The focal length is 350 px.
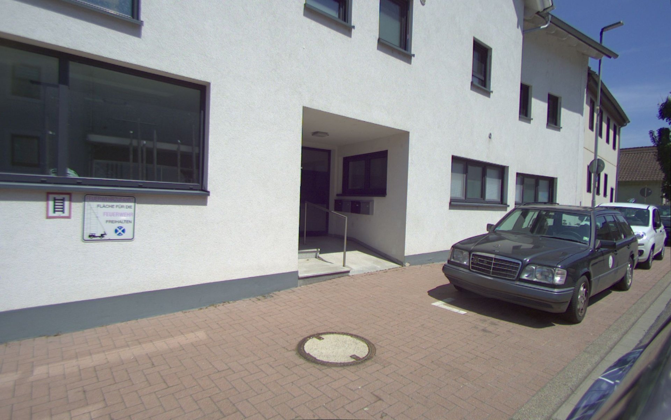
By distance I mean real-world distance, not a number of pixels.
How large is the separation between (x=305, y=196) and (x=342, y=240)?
1.59 metres

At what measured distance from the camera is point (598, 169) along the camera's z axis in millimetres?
16987

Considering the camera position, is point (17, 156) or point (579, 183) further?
point (579, 183)

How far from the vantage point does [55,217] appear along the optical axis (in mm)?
3552

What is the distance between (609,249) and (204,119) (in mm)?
5958

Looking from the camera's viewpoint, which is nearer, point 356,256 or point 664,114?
point 356,256

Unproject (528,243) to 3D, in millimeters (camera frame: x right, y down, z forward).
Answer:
(2742, 501, 4805)

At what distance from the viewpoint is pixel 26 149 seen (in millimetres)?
7315

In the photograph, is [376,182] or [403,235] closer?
[403,235]

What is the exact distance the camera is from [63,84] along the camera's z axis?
145 inches

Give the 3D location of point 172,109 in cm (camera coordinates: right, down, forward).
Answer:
(-198, -116, 434)

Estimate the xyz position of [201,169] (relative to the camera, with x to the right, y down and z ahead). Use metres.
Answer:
(-1.73, -0.46, 4.63)

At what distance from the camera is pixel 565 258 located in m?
4.24

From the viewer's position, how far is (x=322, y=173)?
31.0ft

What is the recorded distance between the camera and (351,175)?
9452mm

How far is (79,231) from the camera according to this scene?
3686 mm

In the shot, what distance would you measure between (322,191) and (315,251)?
2671 millimetres

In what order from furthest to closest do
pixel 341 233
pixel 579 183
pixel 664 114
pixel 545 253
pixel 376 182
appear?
1. pixel 664 114
2. pixel 579 183
3. pixel 341 233
4. pixel 376 182
5. pixel 545 253

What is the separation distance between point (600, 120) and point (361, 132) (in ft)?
48.5

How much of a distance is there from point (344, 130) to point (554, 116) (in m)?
9.89

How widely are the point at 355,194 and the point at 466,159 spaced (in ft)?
9.60

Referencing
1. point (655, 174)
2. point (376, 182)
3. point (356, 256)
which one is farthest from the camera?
point (655, 174)

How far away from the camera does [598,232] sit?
16.6 feet
